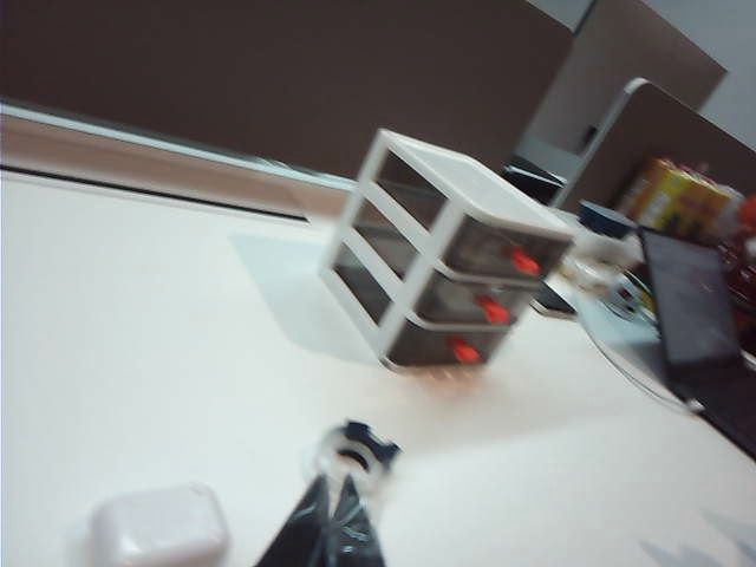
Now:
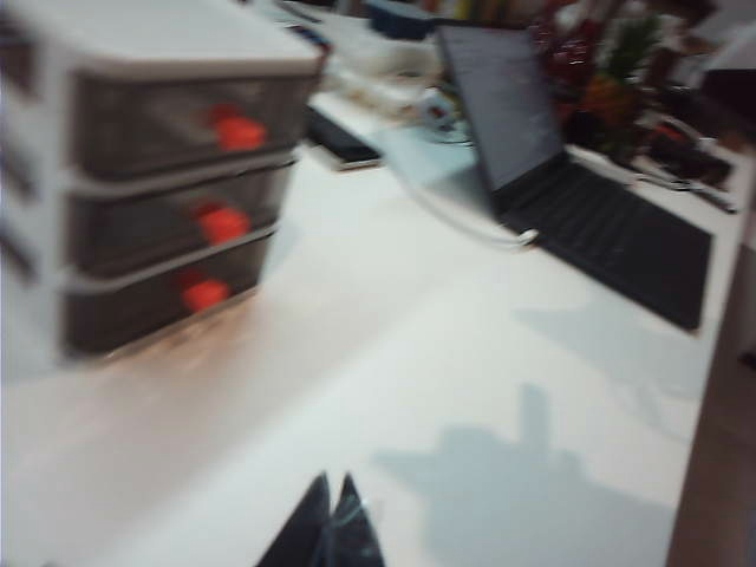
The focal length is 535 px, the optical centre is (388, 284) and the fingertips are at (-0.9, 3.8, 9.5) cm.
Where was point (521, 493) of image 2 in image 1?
out of view
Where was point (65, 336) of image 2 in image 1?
[391, 348]
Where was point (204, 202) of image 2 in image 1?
[488, 298]
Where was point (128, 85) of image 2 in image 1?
[485, 227]
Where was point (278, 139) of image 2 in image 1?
[538, 275]
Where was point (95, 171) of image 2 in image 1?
[451, 264]
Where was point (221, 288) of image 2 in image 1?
[475, 355]
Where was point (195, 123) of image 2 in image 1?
[505, 254]
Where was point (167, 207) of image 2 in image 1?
[473, 293]
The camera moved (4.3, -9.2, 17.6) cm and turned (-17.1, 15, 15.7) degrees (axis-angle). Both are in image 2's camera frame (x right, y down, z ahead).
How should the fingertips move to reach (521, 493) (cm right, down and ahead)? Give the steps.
Same point in image 1: out of view, so can't triangulate
Depth by eye ≈ 30.5 cm
Right of the camera = (x − centre x) × depth / focal length = (521 − 388) × 30.5 / 535 = 7.6 cm
Down from the camera = (y − centre y) × depth / focal length = (493 − 284) × 30.5 / 535 = 11.9 cm
From the fingertips = (right, down, depth) − fingertips = (7.6, 11.9, 30.5) − (-0.9, 3.8, 9.5) = (8.5, 8.1, 21.0) cm
Between the fingers? no
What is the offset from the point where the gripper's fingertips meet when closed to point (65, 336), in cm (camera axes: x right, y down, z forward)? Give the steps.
Same point in image 1: (391, 348)
Lens distortion: small
Corrected for the turn = (391, 348) rotated by (17.1, -15, -15.7) degrees = (244, 204)
Parallax in x = 244 − 65 = 179 px
Pixels from centre = 244 − 388 = -144 px
Depth = (focal length × move right − pixels from centre × move ahead) / parallax = (535 × 4.3 − (-144) × 17.6) / 179 = (2300.5 − (-2534.4)) / 179 = 4834.9 / 179 = 27.0 cm
Right of the camera ≈ -16.1 cm
Down from the camera ≈ 2.6 cm
From the fingertips = (right, down, depth) − fingertips = (-16.1, 2.6, 27.0) − (-0.9, 3.8, 9.5) = (-15.2, -1.2, 17.5) cm
Between the fingers? no
